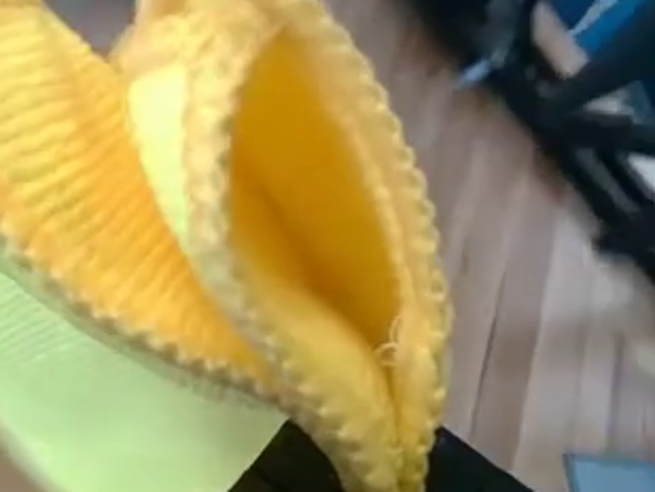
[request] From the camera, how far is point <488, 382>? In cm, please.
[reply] I'd estimate 40.5 cm.
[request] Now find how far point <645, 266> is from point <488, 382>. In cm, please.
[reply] Just about 28.3 cm.
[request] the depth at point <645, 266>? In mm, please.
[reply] Depth: 611 mm.
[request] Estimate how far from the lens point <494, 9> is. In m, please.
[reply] Close to 0.509 m.
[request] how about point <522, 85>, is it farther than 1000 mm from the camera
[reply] Nope.
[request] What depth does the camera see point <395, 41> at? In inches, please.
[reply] The camera is 18.3 in from point <395, 41>.
